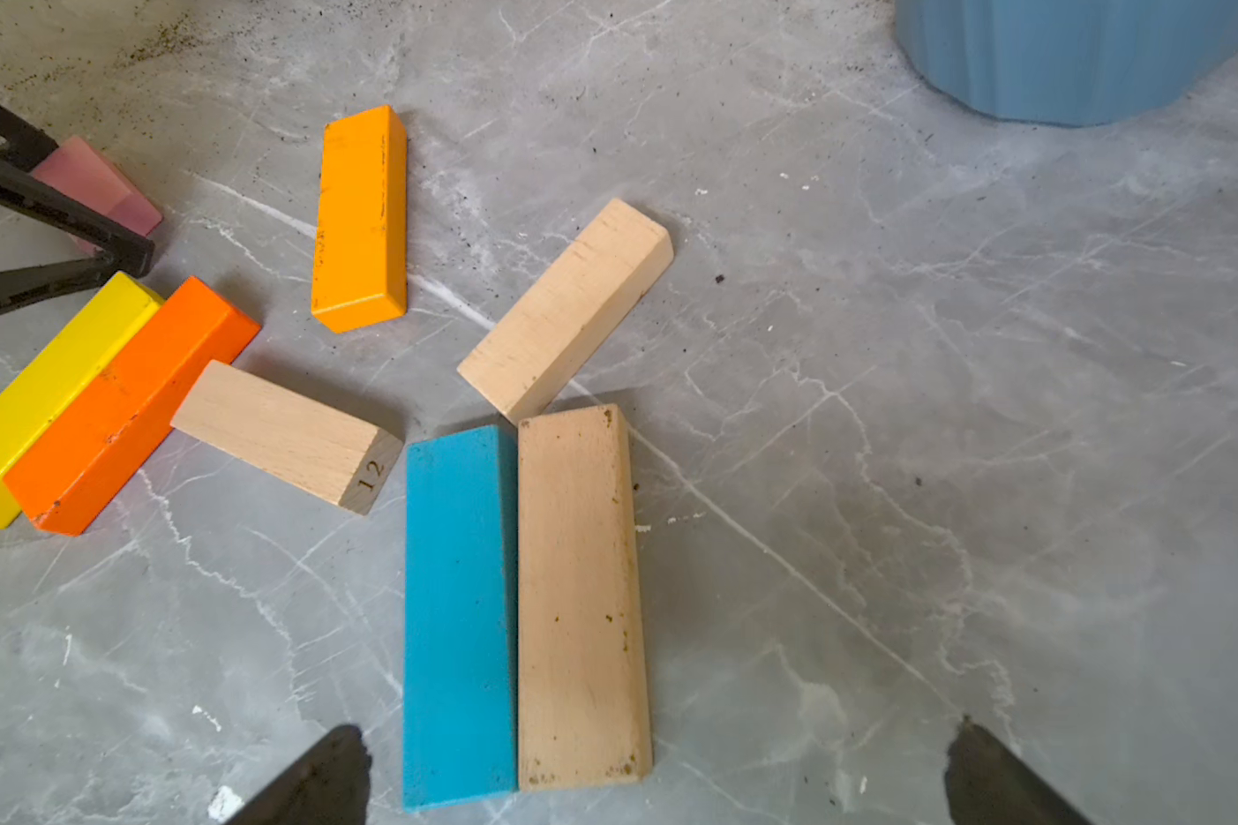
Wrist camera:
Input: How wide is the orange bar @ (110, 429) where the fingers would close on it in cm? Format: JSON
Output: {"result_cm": 3.1}
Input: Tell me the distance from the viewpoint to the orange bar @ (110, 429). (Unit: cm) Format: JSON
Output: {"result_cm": 20.3}
